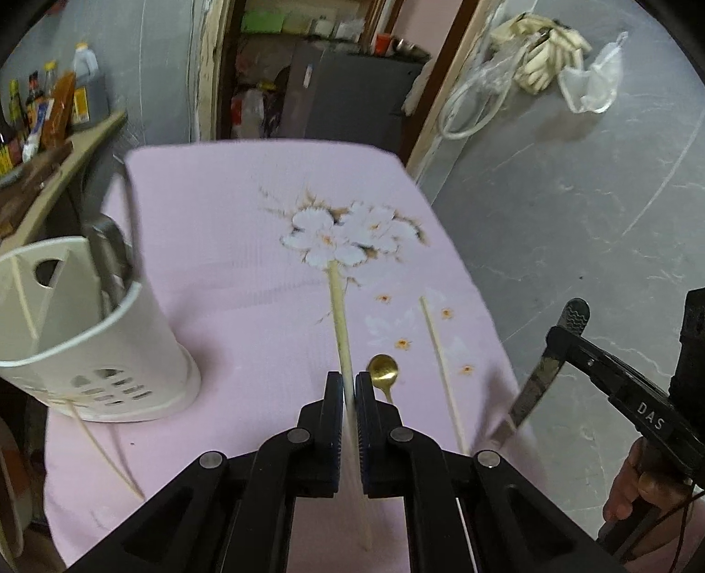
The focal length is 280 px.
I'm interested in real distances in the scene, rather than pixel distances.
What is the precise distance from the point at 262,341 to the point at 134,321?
135 mm

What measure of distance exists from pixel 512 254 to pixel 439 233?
1.606 feet

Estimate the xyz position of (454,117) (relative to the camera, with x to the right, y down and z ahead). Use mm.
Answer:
(334, -558, 761)

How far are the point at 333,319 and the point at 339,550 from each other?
19.6 cm

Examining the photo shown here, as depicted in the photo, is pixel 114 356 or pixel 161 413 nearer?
pixel 114 356

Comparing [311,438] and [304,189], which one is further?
[304,189]

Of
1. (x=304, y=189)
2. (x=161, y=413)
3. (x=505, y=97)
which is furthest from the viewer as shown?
(x=505, y=97)

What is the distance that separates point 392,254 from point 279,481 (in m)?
0.29

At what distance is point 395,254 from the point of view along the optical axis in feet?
1.08

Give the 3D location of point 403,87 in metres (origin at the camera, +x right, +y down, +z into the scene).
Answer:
(0.224, -0.874, 0.995)

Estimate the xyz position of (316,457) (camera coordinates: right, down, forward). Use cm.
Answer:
(-1.0, 4.6, 6.6)

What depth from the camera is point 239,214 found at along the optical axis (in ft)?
1.00

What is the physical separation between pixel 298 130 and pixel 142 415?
51.00 inches

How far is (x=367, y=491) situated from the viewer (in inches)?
2.35

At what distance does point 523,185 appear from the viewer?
65.5cm

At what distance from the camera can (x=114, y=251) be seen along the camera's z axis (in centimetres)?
8.5

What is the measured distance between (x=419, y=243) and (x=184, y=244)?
0.28 meters

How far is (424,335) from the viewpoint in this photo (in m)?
0.27

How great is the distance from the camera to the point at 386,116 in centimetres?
110.3

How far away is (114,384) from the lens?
0.343 feet

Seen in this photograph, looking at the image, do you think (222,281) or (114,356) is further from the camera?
(222,281)

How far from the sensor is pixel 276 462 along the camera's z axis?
0.197ft

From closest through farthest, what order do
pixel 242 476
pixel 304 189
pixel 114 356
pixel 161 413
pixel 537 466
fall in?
pixel 242 476
pixel 114 356
pixel 161 413
pixel 537 466
pixel 304 189
